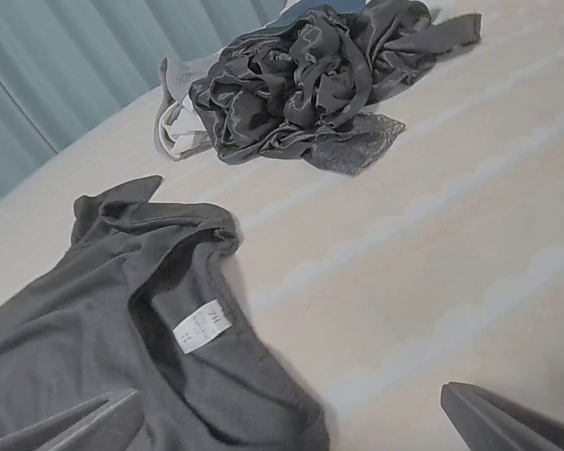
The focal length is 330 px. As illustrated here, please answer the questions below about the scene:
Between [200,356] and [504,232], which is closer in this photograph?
[504,232]

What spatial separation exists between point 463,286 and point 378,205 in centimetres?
8.3

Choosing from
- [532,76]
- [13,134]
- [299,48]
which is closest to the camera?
[532,76]

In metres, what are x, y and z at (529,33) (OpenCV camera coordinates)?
(0.298, -0.232, 0.302)

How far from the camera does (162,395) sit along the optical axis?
168mm

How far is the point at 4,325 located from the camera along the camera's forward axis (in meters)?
0.315

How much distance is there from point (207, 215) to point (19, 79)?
1.666 meters

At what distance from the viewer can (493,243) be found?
0.157 m

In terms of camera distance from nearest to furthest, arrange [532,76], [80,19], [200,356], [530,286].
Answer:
[530,286], [200,356], [532,76], [80,19]

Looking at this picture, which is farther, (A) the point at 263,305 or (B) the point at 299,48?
(B) the point at 299,48

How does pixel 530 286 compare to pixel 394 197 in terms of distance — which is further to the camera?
pixel 394 197

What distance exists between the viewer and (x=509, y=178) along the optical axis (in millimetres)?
182

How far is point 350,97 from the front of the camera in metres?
0.292

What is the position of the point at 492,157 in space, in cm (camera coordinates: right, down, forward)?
(14.5, -4.7, 19.9)

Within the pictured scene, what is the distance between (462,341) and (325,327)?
0.069m

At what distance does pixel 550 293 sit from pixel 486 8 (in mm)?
503

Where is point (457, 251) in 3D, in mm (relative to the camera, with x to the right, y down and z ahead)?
(95, 14, 164)

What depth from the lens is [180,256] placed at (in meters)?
0.247

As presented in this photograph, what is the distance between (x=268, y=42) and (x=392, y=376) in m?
0.383

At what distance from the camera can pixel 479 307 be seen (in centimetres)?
13.8

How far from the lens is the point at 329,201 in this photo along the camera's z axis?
0.239 metres

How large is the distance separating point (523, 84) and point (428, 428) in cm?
29.3

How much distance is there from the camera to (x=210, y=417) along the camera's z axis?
15.3 cm
